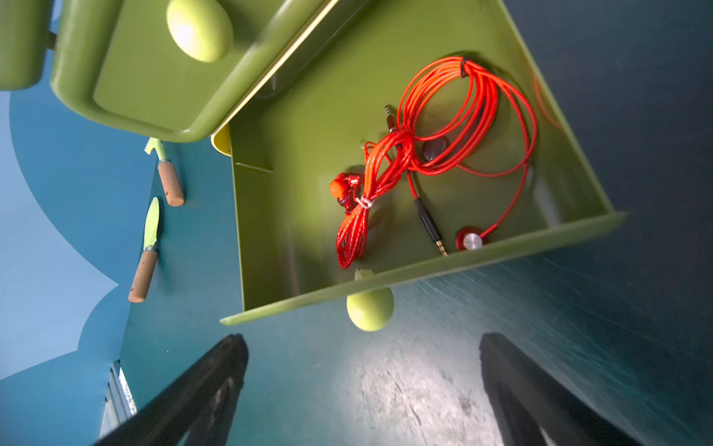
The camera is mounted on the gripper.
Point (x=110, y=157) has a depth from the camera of 51.2 centimetres.
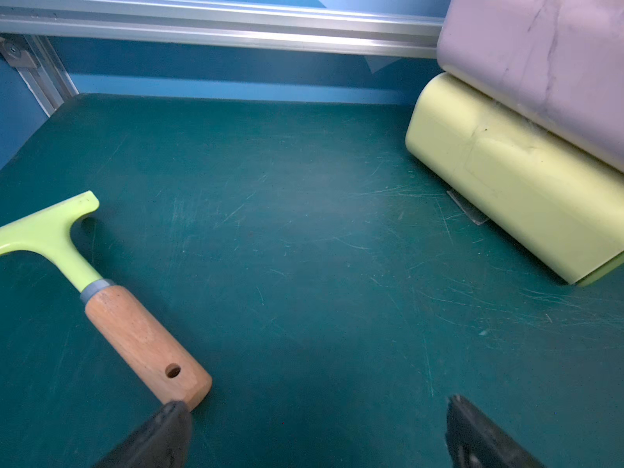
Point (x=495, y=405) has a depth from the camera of 14.6 centimetres.
